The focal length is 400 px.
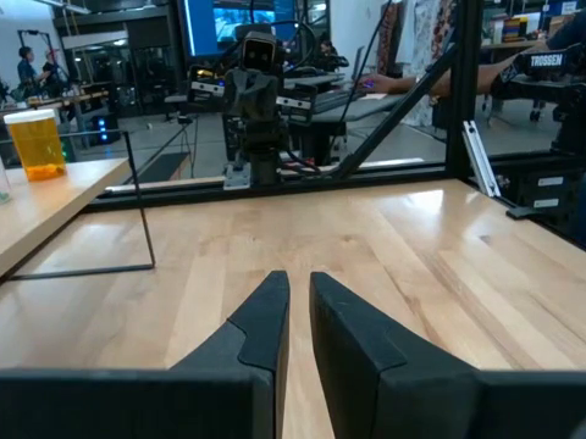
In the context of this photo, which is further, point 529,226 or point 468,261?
point 529,226

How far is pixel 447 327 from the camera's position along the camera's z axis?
14.35 inches

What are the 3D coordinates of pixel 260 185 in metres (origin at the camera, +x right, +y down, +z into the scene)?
(-0.063, -0.063, 0.749)

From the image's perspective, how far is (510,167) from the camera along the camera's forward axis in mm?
776

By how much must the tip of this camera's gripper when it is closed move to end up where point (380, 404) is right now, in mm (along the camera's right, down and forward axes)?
(12, 7, -52)

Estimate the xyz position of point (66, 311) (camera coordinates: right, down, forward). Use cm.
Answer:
(-25.2, 10.3, 41.6)

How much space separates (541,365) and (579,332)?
0.06m

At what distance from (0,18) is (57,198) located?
5483 millimetres

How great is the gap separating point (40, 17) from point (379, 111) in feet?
16.28

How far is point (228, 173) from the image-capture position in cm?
82.4

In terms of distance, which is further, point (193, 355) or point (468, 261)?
point (468, 261)

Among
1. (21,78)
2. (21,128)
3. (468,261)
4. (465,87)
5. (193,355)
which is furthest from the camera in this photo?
(21,78)

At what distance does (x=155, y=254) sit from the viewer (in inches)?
21.31

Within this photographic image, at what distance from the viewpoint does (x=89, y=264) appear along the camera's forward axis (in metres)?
0.52

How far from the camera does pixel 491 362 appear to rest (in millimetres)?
321

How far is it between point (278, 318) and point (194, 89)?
551 mm

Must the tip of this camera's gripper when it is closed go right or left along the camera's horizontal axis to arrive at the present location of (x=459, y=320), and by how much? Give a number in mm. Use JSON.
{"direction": "right", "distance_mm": 151}

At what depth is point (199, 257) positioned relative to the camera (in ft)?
1.71

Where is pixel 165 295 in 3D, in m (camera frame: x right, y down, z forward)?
(-0.146, 0.087, 0.439)

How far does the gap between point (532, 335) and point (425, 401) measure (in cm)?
36.4

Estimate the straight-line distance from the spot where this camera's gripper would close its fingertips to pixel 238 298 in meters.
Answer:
0.33

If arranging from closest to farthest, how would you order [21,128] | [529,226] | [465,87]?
[21,128]
[529,226]
[465,87]

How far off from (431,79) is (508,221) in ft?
0.93

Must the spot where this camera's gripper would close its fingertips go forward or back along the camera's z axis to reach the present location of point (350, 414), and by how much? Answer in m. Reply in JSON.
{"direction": "back", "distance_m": 0.038}

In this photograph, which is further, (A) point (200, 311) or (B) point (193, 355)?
(A) point (200, 311)

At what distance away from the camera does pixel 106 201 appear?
0.73m

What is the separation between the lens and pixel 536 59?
83.8cm
